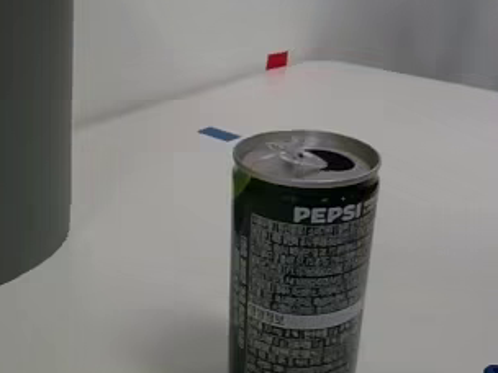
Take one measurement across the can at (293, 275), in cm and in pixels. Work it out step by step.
Actual size ≈ 4.8 cm
Edges: (232, 272), (366, 280)
Size in pixels = √((366 - 232)² + (280 - 272)²) = 134 px
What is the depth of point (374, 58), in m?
0.99
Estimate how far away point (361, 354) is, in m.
0.29
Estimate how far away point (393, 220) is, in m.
0.42
